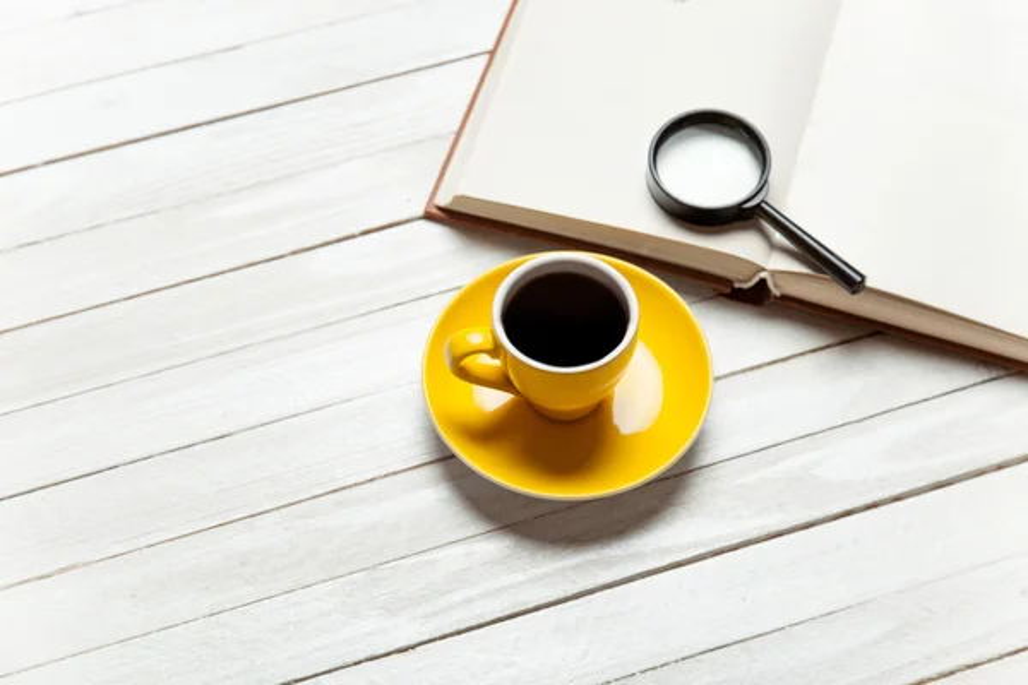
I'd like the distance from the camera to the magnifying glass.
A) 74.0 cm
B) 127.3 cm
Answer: A
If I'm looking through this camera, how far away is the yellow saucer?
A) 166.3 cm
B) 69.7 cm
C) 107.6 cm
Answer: B
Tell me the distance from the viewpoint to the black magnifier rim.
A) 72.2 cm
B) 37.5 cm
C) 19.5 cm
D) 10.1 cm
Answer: A
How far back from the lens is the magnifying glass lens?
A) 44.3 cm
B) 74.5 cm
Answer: B
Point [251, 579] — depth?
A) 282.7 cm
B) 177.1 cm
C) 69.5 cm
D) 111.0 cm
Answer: C
